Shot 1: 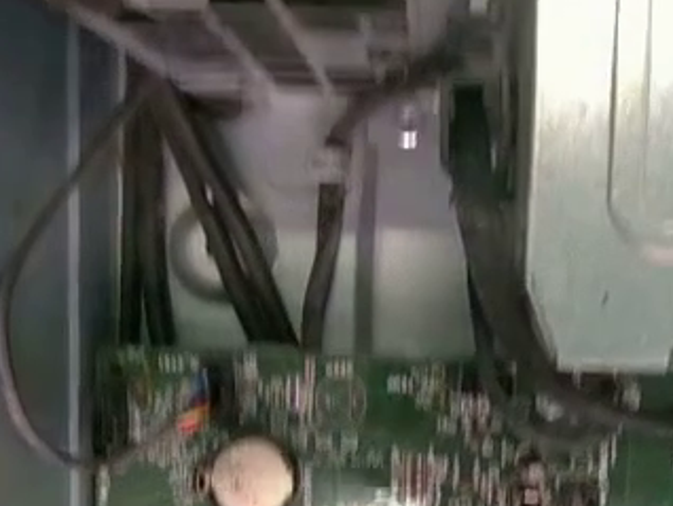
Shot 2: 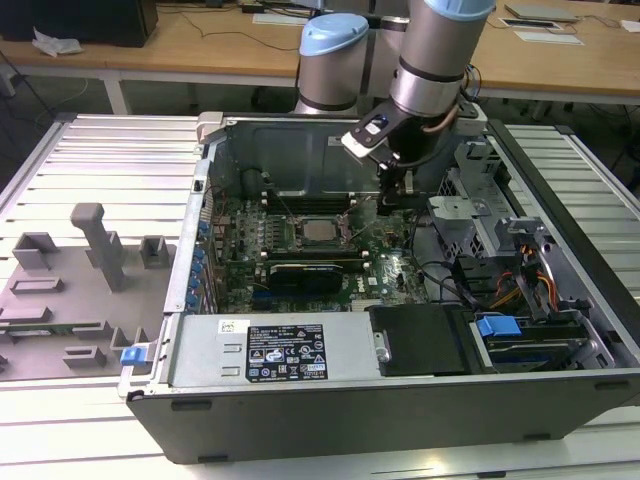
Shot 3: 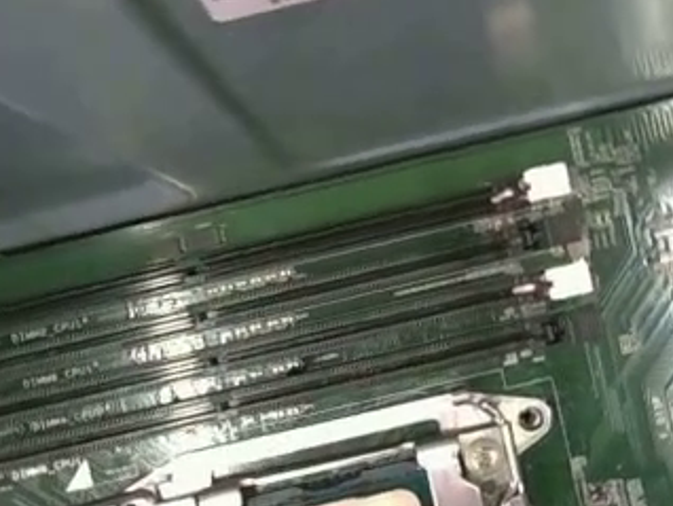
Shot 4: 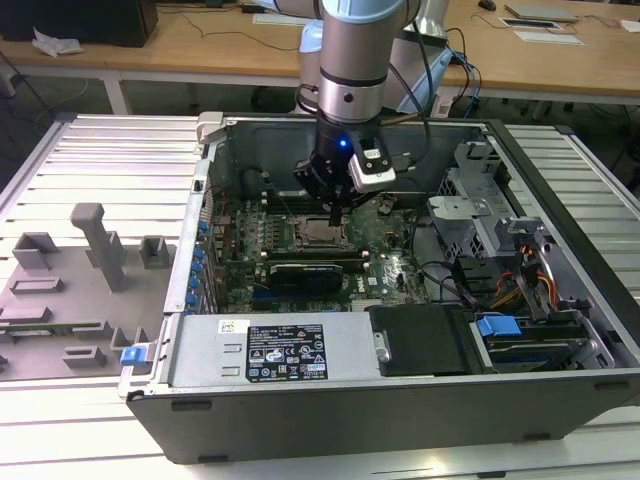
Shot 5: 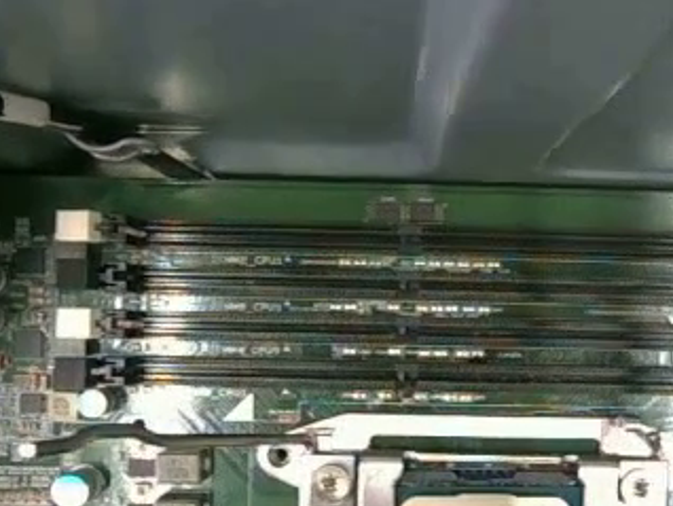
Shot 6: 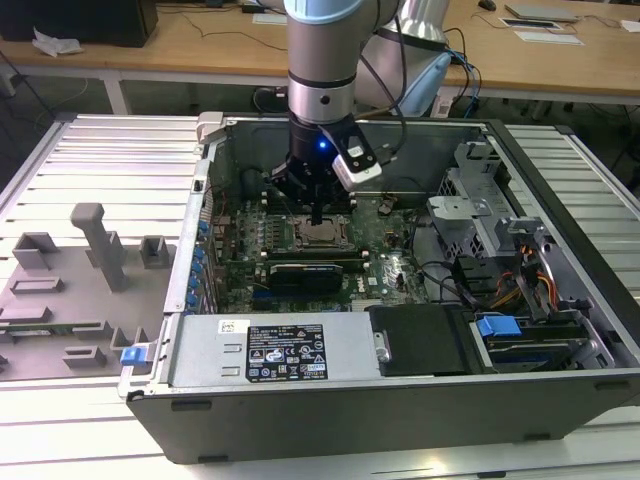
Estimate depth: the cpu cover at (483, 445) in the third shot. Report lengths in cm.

The camera is 18.0 cm from the cpu cover at (483, 445) in the third shot.

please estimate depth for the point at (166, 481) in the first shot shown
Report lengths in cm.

It's roughly 20.6 cm from the lens.

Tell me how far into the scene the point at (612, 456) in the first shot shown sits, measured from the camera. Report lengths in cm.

The depth is 19.3 cm.

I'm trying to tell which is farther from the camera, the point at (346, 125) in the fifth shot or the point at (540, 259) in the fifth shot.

It's the point at (540, 259) in the fifth shot.

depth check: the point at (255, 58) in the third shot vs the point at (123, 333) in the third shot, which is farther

The farther one is the point at (123, 333) in the third shot.

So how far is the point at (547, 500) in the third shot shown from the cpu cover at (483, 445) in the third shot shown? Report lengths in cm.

Around 2.2 cm.

